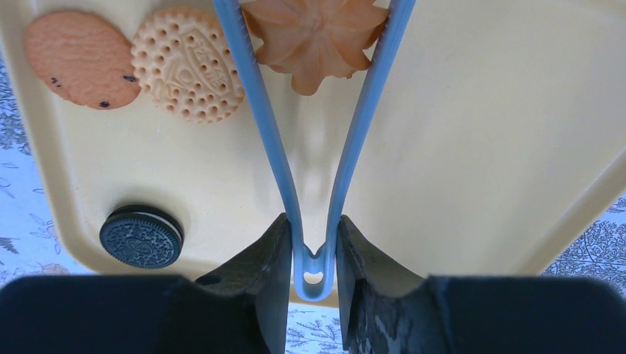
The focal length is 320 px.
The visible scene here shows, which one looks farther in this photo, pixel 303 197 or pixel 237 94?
pixel 303 197

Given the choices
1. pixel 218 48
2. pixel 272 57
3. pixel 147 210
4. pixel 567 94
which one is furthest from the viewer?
pixel 147 210

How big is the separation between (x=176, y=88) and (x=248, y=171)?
56 millimetres

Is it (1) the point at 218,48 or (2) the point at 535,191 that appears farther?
(2) the point at 535,191

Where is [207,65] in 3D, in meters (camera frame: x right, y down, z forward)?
(-0.046, -0.049, 0.134)

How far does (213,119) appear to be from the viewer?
14.7 centimetres

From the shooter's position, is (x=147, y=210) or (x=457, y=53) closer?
(x=457, y=53)

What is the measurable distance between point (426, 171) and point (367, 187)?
3.4 cm

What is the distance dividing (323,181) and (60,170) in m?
0.142

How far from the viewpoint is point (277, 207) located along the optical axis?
19.3 centimetres

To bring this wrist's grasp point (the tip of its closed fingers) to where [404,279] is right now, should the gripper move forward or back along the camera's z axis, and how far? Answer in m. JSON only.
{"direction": "back", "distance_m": 0.075}

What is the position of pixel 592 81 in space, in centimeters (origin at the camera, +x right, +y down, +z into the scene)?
(13.2, -4.7, 15.0)

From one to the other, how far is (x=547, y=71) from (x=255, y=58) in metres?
0.137

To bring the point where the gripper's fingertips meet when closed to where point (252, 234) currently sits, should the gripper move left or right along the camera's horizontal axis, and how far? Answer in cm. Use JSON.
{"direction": "left", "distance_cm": 4.0}

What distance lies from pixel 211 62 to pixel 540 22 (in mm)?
141

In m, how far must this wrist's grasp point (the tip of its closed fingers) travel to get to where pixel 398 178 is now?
0.061

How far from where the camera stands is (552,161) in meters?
0.177

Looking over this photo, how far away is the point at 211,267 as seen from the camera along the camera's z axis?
0.224 meters

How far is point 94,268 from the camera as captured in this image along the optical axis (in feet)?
0.672

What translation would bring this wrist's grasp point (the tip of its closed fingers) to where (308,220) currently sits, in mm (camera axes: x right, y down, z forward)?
(-4, 7, 50)

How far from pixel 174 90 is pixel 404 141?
0.114 metres

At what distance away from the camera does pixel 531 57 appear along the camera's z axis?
0.470 ft

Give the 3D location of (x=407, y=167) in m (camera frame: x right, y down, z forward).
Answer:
(0.050, -0.008, 0.177)

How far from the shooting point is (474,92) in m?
0.153

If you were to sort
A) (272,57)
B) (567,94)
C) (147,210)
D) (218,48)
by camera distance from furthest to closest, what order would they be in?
1. (147,210)
2. (567,94)
3. (218,48)
4. (272,57)

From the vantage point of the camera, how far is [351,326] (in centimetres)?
8.3

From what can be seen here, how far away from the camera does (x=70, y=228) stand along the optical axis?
0.190 metres
